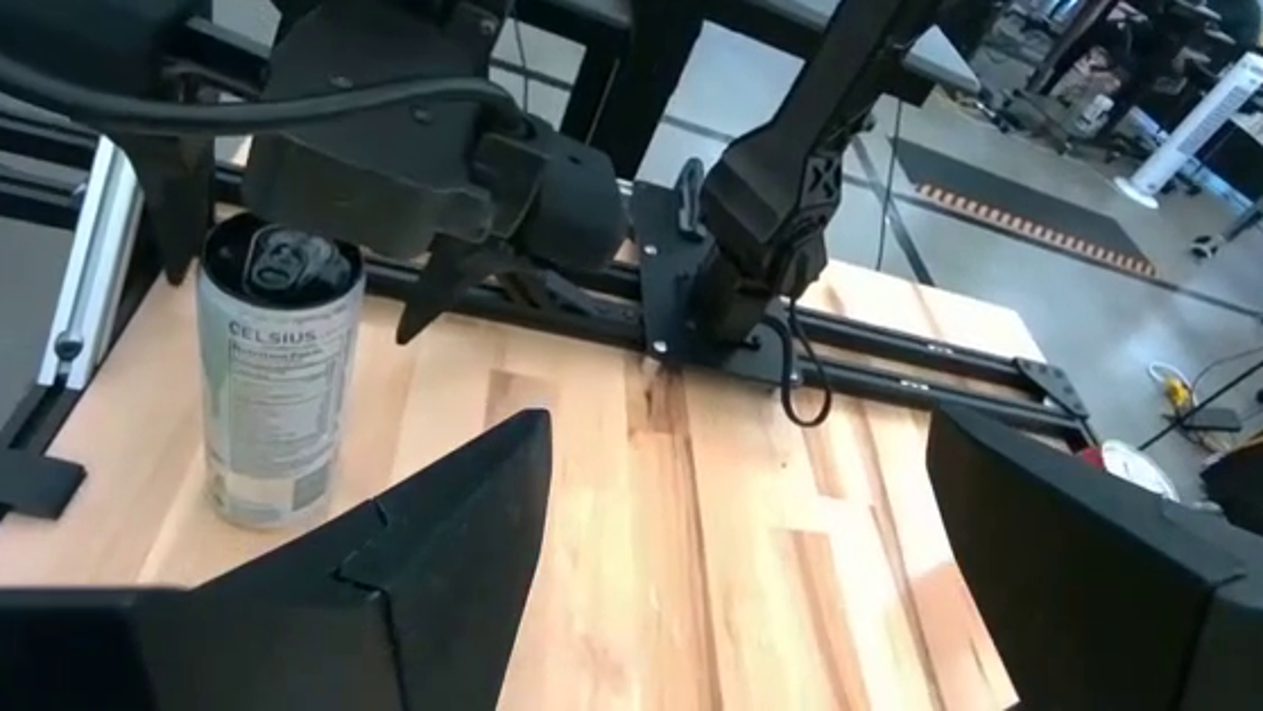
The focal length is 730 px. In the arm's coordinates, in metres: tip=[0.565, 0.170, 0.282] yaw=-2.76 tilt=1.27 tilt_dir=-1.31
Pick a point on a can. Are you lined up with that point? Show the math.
Can: at (281, 279)
Spot straight below the gripper: below the picture
Error right in the picture ≈ -0.119 m
Error up in the picture ≈ 0.141 m
Picture right, in the arm's axes = (cos(yaw), sin(yaw)) = (cos(-2.76), sin(-2.76)) = (-0.928, -0.372)
Picture up, in the arm's axes = (-sin(yaw), cos(yaw)) = (0.372, -0.928)
Move = error right * picture right + error up * picture up = -0.119 * (-0.928, -0.372) + 0.141 * (0.372, -0.928) = (0.163, -0.087) m
New position = tip + move = (0.565, 0.170) + (0.163, -0.087) = (0.728, 0.083) m
Distance to move = sqrt(0.163^2 + (-0.087)^2) = 0.185 m
Lined up (within 0.02 m)? 0.185 >= 0.02, so no
